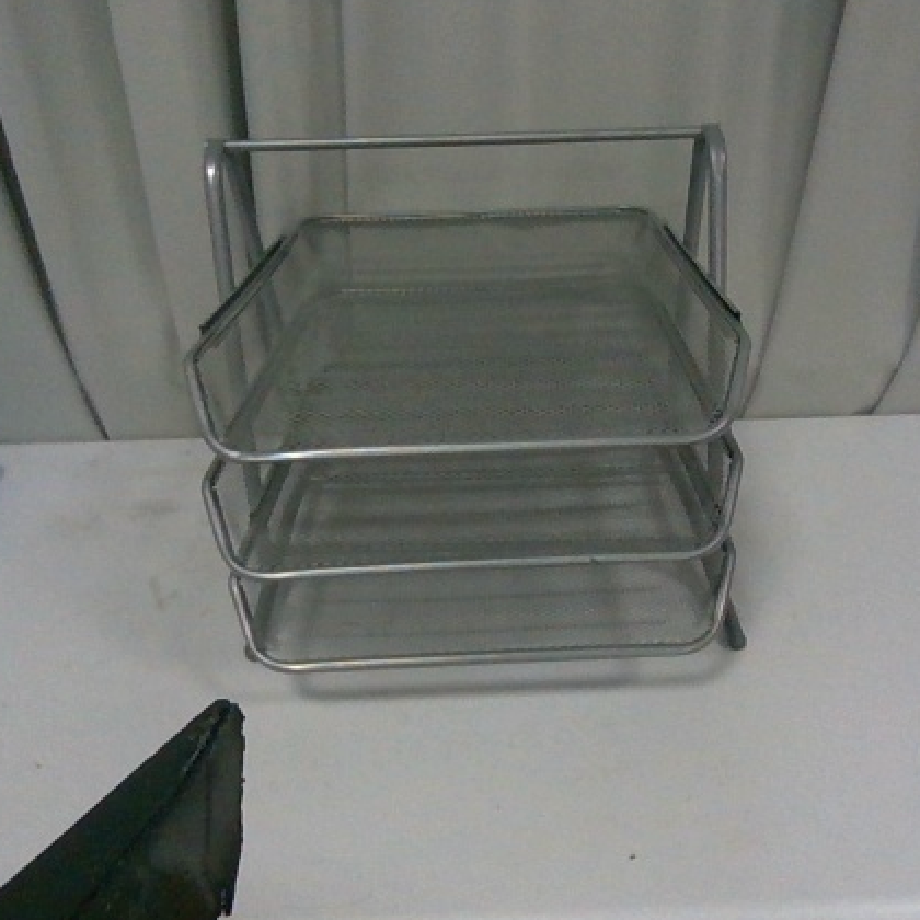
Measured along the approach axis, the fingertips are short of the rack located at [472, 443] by 0.276 metres.
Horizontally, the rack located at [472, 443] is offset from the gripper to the left.
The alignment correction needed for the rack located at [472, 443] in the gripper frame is 0.019 metres left and 0.101 metres down.
